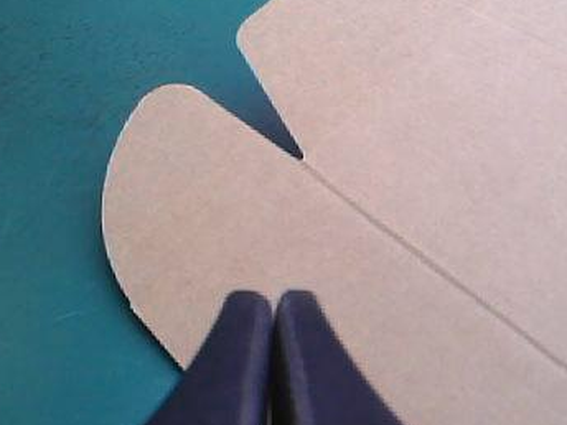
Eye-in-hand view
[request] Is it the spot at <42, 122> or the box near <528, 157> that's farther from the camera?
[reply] The spot at <42, 122>.
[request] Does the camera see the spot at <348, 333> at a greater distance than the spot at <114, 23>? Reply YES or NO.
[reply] NO.
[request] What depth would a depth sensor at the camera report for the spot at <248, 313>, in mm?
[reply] ~111 mm.
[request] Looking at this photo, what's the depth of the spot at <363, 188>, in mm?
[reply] ~352 mm.
